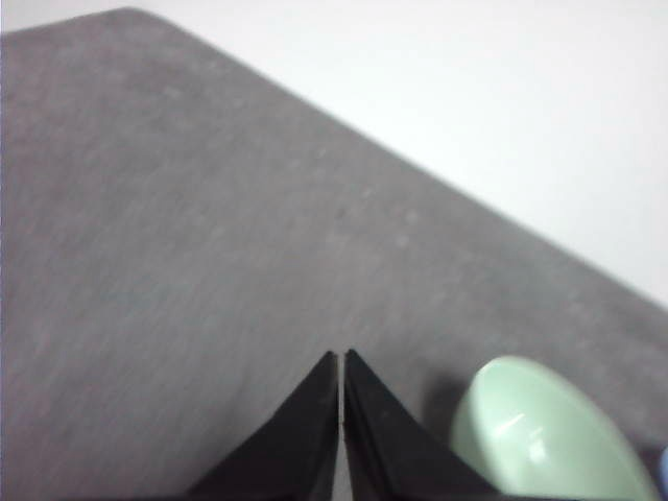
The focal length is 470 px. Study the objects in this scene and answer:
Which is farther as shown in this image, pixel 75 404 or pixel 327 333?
pixel 327 333

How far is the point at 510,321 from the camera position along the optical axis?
0.501 m

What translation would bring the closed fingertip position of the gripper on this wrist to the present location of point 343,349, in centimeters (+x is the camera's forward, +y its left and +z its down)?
(21.0, 0.0, 3.9)

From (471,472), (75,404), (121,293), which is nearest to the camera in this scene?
(471,472)

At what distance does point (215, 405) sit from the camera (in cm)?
24.9

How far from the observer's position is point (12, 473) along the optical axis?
0.594 feet

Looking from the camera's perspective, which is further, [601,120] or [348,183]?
[601,120]

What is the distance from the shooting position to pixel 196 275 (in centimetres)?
31.3

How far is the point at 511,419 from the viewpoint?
0.338m

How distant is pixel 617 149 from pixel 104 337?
2.378 feet

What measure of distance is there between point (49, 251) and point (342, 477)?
0.674 feet

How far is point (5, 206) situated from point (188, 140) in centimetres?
19.0

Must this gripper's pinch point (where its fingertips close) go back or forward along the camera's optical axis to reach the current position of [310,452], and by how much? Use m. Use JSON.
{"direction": "back", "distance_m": 0.045}

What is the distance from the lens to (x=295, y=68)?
0.670 m

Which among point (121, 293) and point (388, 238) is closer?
point (121, 293)

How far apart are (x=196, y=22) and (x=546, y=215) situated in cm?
59.8

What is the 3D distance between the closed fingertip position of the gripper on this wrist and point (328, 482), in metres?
0.029

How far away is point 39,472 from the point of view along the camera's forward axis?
187 millimetres

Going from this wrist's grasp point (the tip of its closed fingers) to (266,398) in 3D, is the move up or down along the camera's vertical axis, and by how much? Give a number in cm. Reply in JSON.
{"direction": "down", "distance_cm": 5.4}

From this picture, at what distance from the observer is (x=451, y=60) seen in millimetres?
652

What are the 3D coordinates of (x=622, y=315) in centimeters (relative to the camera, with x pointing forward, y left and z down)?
(71.0, -41.8, 9.6)

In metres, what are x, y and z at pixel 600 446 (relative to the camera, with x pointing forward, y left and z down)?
(0.328, -0.178, 0.135)

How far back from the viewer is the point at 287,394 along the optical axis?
0.278 meters

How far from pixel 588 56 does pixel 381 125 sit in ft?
0.946

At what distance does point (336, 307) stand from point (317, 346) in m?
0.049

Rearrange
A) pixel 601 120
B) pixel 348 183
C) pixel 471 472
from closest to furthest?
pixel 471 472
pixel 348 183
pixel 601 120

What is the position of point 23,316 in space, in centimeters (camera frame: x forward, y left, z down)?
(23.1, 15.5, 3.2)
